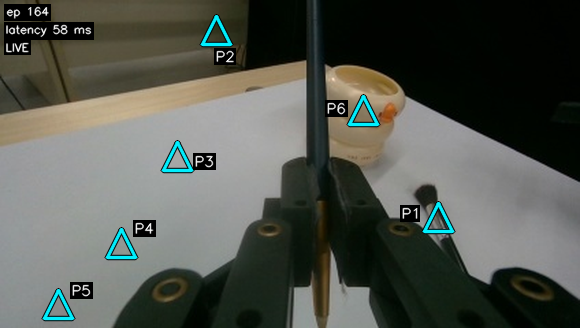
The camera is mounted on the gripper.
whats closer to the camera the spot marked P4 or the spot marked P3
The spot marked P4 is the nearer one.
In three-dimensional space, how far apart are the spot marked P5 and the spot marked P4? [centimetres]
Roughly 5.3 centimetres in a straight line.
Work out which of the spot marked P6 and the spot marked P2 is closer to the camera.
The spot marked P6 is closer.
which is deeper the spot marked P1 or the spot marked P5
I'd go with the spot marked P1.
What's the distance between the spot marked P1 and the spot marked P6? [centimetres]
That's roughly 14.1 centimetres.
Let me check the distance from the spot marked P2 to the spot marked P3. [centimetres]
approx 152.0 centimetres
